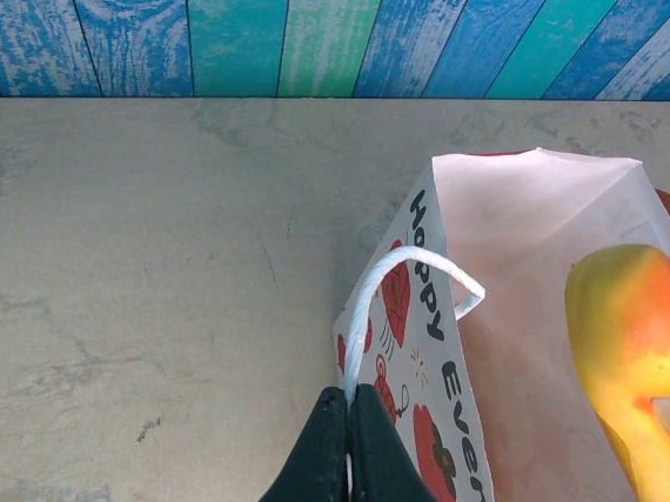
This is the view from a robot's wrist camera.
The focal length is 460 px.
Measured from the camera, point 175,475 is 35.3 centimeters away.
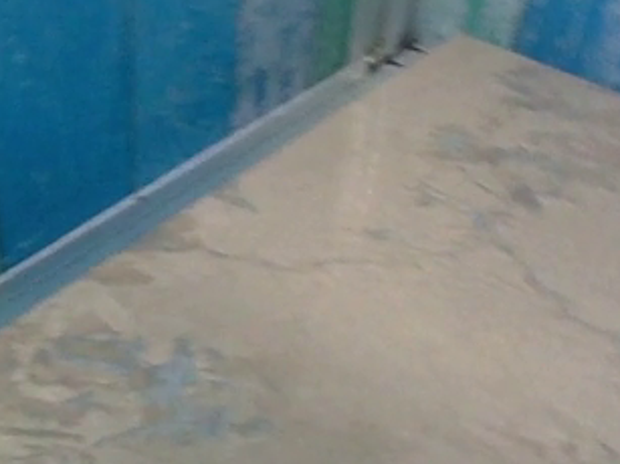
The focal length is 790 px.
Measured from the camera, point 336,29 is 52.2 centimeters away.
